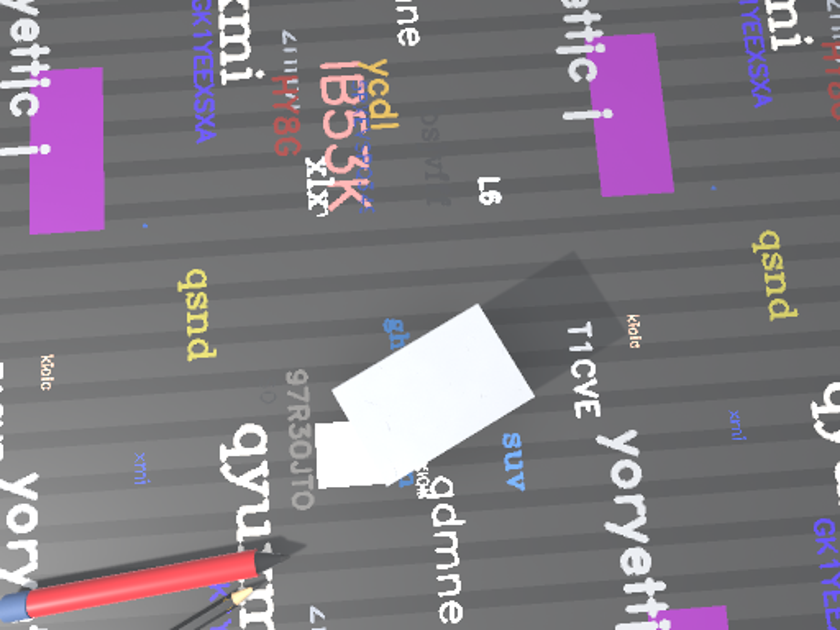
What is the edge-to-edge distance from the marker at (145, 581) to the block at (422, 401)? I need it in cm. 6.4
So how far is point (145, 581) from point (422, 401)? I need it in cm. 16.7
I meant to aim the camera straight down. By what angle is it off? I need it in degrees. 8
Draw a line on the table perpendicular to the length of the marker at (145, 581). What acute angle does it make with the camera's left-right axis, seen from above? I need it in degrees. 76
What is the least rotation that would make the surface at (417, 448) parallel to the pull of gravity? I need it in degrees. 90
